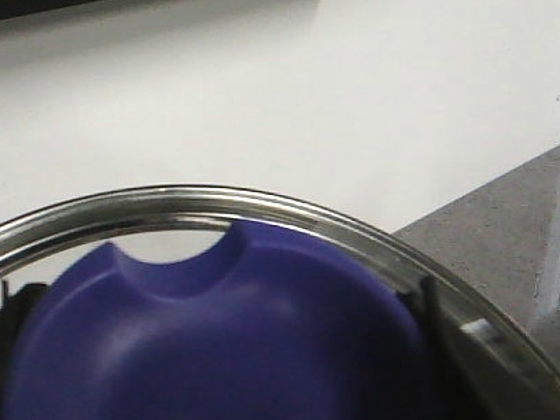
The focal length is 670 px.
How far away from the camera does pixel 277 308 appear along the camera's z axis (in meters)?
0.100

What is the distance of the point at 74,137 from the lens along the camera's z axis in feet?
1.359

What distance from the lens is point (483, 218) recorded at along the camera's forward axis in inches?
27.39

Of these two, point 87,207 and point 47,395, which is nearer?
point 47,395

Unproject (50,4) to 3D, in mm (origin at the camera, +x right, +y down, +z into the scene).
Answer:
(-111, -99, 311)

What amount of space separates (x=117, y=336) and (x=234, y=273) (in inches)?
0.73

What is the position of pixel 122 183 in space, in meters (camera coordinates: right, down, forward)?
(-0.107, -0.018, 0.453)

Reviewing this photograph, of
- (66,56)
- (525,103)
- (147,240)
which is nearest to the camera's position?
(66,56)

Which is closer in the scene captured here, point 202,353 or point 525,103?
point 202,353

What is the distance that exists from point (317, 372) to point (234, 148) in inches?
16.39

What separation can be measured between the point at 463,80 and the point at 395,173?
0.115 meters

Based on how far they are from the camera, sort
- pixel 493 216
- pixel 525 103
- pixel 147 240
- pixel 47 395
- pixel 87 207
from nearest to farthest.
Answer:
pixel 47 395 < pixel 87 207 < pixel 147 240 < pixel 493 216 < pixel 525 103

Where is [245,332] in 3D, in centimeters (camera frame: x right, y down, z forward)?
(-0.5, 1.7, 9.8)

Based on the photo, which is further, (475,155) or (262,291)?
(475,155)

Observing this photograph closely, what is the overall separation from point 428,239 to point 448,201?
7.7cm

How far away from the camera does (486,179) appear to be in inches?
30.09

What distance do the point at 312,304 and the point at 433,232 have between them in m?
0.596

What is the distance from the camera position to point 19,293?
0.098 meters

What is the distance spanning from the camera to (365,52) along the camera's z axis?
0.562 meters

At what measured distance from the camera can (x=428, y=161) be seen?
0.677 m

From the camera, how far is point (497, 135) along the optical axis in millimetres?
744

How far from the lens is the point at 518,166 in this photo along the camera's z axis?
781 mm

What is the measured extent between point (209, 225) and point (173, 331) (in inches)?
3.91
